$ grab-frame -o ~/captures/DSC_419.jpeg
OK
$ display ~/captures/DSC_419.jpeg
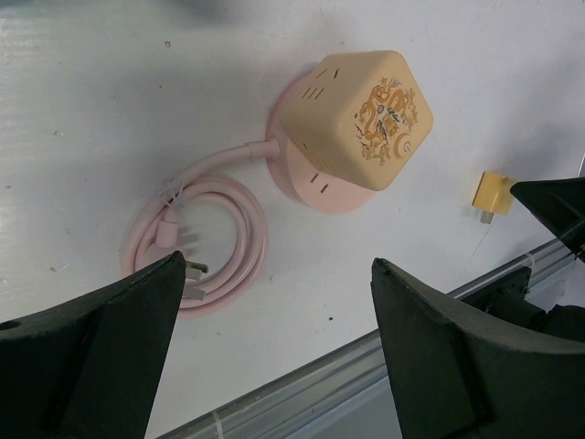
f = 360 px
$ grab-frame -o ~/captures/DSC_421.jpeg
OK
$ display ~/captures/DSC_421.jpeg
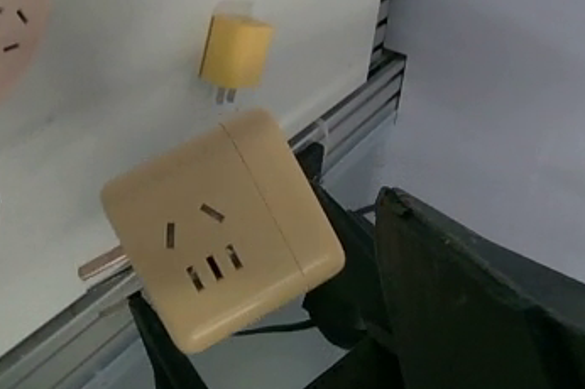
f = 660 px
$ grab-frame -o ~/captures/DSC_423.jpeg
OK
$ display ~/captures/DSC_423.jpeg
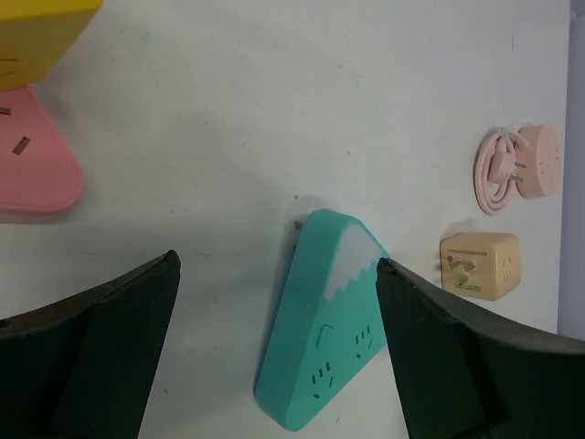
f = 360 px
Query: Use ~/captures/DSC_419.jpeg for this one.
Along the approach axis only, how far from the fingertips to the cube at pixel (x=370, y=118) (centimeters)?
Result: 7.2
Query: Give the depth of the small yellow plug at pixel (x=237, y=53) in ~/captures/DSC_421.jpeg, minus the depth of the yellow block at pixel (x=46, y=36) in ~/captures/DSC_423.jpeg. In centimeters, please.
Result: 32.3
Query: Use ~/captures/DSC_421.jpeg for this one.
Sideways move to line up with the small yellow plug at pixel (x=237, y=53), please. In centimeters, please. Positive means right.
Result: 2.1
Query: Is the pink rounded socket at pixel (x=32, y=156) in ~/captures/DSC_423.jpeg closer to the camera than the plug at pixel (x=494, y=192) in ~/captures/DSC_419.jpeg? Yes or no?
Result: Yes
